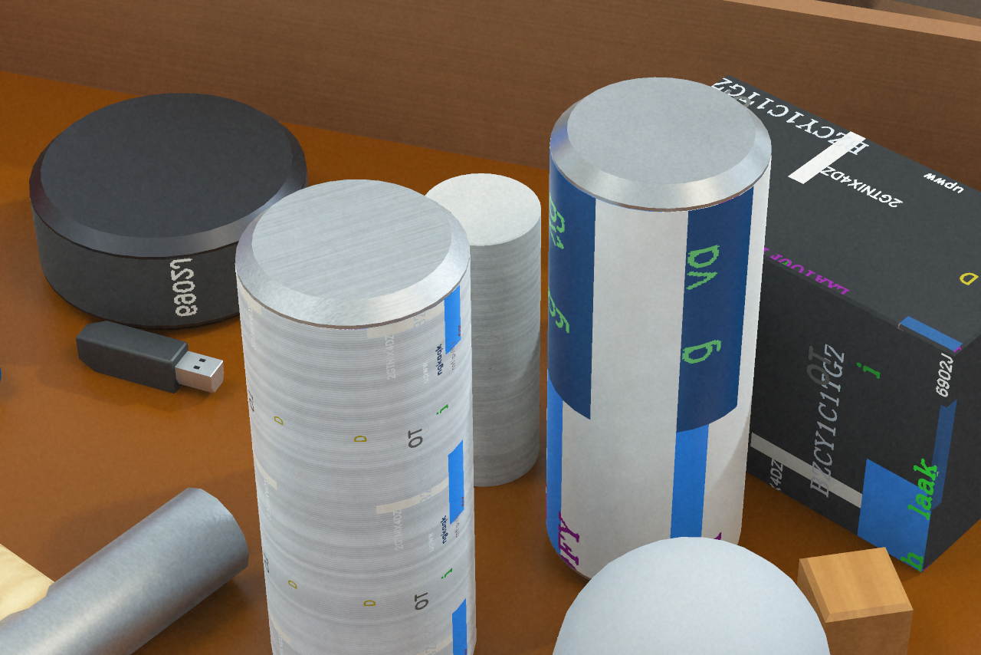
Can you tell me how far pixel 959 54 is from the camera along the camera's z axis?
711mm

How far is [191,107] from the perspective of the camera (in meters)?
0.75

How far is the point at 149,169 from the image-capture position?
728mm

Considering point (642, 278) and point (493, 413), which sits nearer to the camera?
point (642, 278)

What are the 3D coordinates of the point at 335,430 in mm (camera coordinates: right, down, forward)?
(-35, 23, 538)

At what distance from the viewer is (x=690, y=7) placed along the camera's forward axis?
731mm

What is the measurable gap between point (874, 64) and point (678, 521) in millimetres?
182

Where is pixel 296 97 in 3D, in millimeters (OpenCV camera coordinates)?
(-65, -77, 801)

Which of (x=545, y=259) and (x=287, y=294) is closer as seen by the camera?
(x=287, y=294)

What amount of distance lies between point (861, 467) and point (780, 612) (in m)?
0.10

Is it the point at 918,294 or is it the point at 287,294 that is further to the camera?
the point at 918,294

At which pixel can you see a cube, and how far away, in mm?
[858,602], 600 mm

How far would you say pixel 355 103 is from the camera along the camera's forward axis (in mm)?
795

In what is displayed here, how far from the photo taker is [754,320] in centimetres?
59.3

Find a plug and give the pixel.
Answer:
[146,358]

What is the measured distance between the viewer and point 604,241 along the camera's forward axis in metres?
0.56

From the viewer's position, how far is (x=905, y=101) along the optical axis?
72.7cm

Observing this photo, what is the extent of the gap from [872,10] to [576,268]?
0.19 metres

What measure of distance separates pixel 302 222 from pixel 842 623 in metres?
0.17
